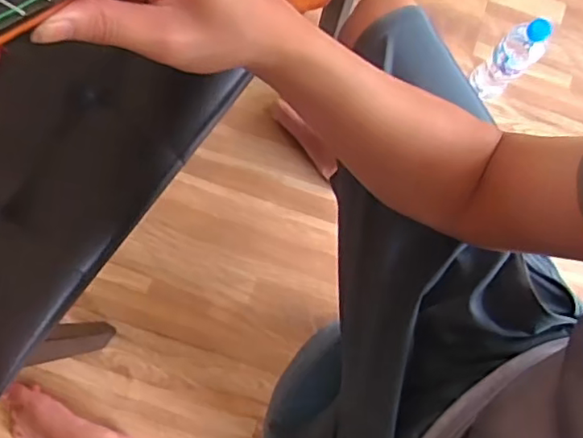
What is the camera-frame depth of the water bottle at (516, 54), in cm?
99.5
